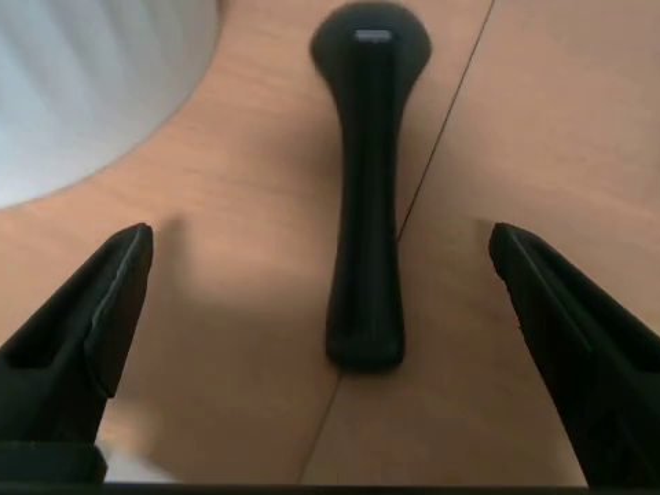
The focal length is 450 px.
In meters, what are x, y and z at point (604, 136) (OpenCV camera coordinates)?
(0.097, -0.040, 0.168)

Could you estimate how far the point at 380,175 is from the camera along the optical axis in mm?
153

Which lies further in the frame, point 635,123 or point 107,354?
point 635,123

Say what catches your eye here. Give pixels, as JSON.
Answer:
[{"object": "spoon", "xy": [365, 179]}, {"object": "holder", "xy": [19, 83]}]

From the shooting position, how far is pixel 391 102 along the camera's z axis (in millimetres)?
168

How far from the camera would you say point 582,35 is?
188 mm

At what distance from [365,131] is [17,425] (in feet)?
0.437

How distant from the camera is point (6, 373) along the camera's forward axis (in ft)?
0.230

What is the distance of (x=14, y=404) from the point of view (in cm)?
6.5

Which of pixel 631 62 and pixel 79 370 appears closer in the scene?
pixel 79 370

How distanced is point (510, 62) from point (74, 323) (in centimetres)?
17.9

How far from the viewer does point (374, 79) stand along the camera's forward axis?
170 mm

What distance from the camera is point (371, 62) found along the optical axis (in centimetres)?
17.4

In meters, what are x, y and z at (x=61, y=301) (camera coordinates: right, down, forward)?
(-0.054, 0.011, 0.085)

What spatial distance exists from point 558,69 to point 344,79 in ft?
0.274

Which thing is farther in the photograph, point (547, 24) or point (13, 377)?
point (547, 24)

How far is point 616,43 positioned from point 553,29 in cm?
2.4

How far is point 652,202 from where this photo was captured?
6.18 inches
